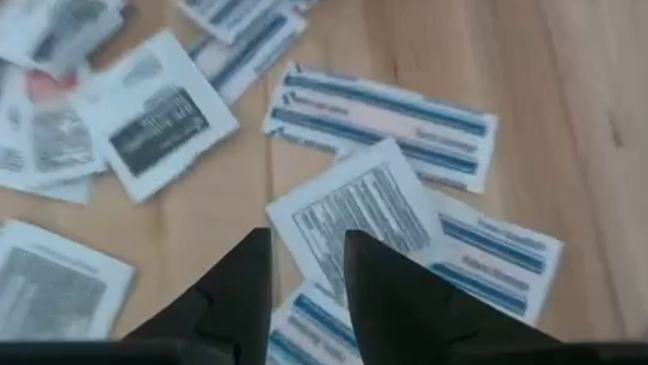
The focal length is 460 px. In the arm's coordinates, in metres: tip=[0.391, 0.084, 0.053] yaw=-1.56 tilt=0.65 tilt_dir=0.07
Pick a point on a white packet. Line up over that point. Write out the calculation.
White packet: at (306, 251)
Going straight down, the gripper lands at: (301, 267)
Gap right in the image ≈ 0.002 m
Gap up in the image ≈ 0.005 m
Image right, in the arm's axes = (cos(yaw), sin(yaw)) = (cos(-1.56), sin(-1.56)) = (0.011, -1.000)
Image up, in the arm's axes = (-sin(yaw), cos(yaw)) = (1.000, 0.011)
Move = gap right · image right + gap up · image up = 0.002 · (0.011, -1.000) + 0.005 · (1.000, 0.011) = (0.005, -0.002) m
New position = tip + move = (0.391, 0.084) + (0.005, -0.002) = (0.396, 0.082) m
Distance to move = √(0.005² + (-0.002)²) = 0.005 m
Lined up before moving (within 0.02 m)? 0.005 < 0.02, so yes
